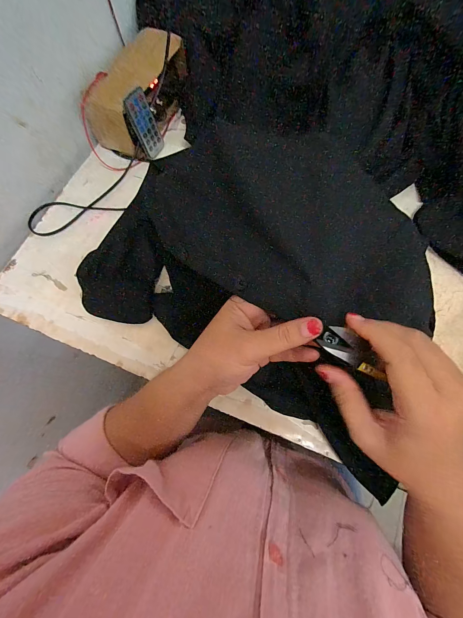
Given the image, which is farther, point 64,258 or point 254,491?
point 64,258

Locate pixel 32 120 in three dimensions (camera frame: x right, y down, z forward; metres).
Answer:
(-0.263, -0.249, 0.362)

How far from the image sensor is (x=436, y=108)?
35.7 centimetres

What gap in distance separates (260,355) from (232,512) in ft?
0.392

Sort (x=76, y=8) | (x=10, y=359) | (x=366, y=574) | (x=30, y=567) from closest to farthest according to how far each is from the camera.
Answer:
(x=30, y=567) → (x=366, y=574) → (x=76, y=8) → (x=10, y=359)

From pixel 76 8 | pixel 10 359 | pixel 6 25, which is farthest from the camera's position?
pixel 10 359

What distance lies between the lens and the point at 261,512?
0.216 metres

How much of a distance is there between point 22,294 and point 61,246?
8.4 centimetres

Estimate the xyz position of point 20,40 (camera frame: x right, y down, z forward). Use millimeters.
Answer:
(-249, -317, 324)

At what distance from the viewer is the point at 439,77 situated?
1.133 feet

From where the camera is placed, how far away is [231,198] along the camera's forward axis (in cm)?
41.0

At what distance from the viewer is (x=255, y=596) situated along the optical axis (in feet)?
0.531

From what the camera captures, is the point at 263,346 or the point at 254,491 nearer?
the point at 263,346

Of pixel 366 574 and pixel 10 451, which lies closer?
pixel 366 574

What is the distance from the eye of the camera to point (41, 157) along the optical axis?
388 mm

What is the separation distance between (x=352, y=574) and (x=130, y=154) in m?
0.542

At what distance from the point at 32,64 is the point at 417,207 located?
543 mm

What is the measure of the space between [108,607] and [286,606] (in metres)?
0.102

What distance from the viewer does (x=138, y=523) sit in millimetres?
183

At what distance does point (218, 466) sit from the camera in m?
0.232

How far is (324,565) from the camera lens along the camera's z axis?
0.193 meters

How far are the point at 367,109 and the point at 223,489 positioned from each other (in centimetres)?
50.0

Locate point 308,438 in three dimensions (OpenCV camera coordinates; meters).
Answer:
(0.087, 0.146, 0.309)
